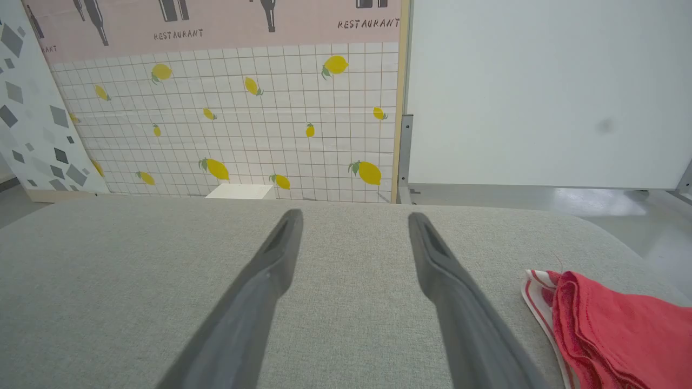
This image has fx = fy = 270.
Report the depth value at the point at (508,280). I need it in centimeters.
29.9
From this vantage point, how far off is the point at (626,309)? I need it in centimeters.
23.9
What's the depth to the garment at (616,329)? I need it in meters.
0.222
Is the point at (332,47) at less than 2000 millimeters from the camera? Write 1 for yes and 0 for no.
1
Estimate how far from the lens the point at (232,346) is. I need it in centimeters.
6.1
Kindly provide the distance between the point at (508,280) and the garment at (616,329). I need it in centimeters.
9.6
